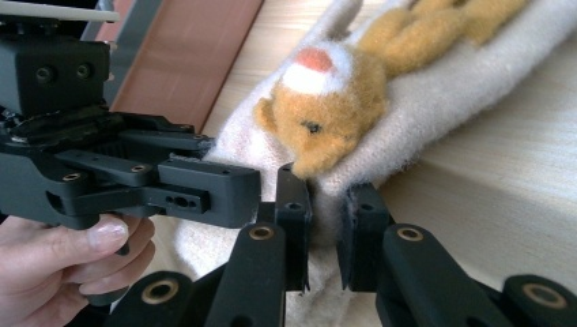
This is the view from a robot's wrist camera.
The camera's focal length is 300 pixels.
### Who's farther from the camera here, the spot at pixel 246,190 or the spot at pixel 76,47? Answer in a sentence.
The spot at pixel 76,47 is more distant.

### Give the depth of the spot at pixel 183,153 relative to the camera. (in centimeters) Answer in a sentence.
The depth is 15.9 cm.

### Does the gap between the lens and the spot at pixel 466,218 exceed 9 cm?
Yep.

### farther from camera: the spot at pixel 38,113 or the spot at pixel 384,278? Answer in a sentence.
The spot at pixel 38,113 is further.

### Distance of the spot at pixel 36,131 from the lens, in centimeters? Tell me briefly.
13.6 cm, roughly.

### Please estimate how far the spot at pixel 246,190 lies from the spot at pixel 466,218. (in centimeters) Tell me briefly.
Approximately 8.3 cm.

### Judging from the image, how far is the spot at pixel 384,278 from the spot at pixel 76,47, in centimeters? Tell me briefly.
About 17.7 cm, straight-line.

